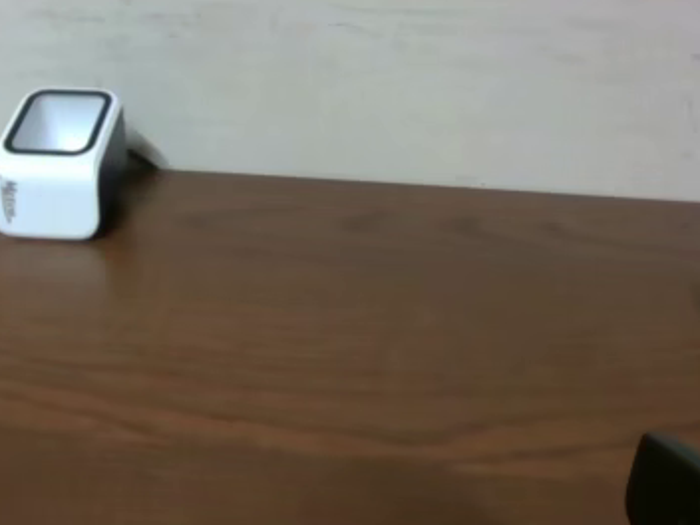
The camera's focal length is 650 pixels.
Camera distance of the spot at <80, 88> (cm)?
Roughly 56.7 cm from the viewpoint.
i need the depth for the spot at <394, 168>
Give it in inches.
The depth is 23.6 in.
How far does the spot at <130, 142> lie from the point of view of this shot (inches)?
It's 23.3 in away.
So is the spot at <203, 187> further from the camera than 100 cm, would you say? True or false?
False.
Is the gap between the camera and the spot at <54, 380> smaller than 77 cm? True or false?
True.
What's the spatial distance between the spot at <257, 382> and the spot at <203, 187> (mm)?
Somewhere around 269 mm.
